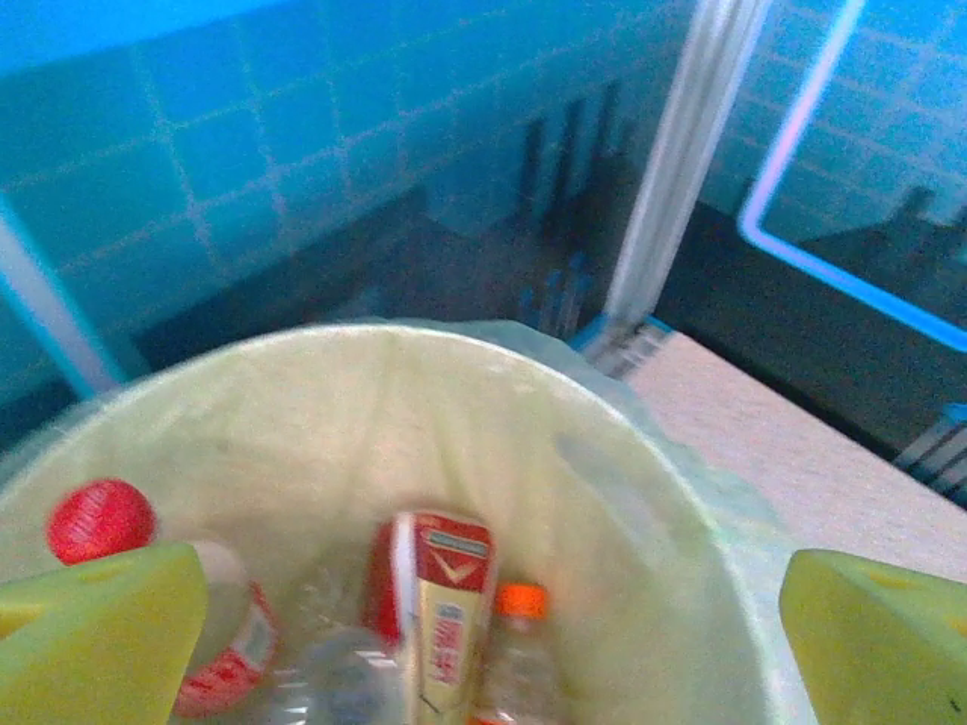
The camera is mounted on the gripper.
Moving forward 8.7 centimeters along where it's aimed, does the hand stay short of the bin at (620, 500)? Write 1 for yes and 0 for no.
1
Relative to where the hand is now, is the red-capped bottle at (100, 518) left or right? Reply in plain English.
That's left.
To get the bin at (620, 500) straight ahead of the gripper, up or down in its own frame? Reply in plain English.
It's down.
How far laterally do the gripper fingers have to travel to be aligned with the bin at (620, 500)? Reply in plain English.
5.5 centimeters to the right or so.
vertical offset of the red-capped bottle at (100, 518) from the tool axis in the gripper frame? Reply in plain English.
Shift 6.5 centimeters down.
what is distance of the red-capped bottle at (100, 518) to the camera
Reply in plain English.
That's 19.9 centimeters.
